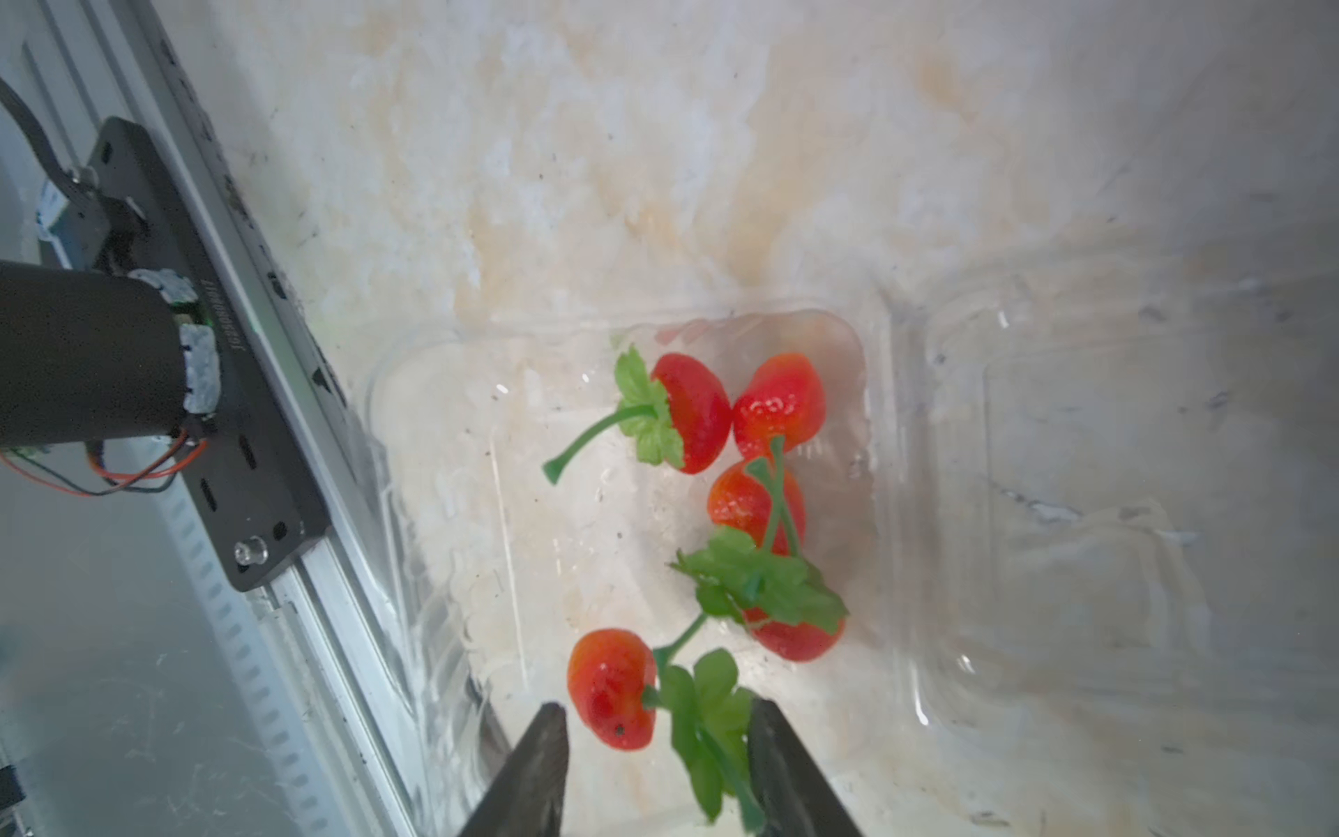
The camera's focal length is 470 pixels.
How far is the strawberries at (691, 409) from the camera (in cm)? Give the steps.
Actual size ≈ 1.5 cm
Edges: (671, 416), (728, 399)
Size in the image = sqrt((728 - 671)^2 + (416 - 399)^2) = 59 px
Depth = focal length * actual size / size in the image = 470 * 1.5 / 59 = 11.9 cm
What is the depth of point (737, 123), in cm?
11.8
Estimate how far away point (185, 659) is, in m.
0.251
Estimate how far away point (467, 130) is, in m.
0.148
